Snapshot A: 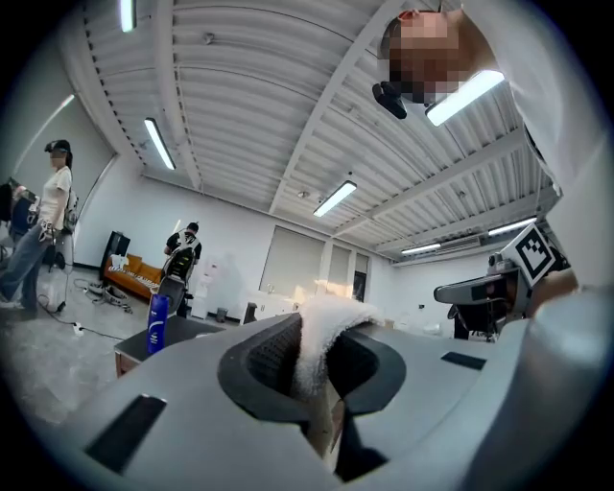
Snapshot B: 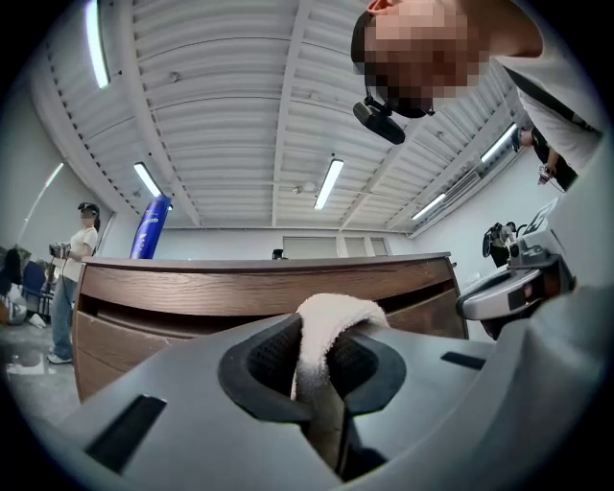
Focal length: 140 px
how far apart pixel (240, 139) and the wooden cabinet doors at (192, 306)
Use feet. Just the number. 8.2
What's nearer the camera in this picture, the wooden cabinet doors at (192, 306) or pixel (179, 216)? wooden cabinet doors at (192, 306)
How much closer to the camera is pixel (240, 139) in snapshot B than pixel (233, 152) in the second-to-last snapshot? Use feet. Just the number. 1.0
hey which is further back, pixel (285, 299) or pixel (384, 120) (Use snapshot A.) pixel (285, 299)
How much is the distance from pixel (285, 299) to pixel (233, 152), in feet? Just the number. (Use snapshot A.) 10.2
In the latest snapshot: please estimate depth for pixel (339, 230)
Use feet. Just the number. 14.5
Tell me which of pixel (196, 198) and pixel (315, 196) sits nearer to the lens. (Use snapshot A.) pixel (315, 196)
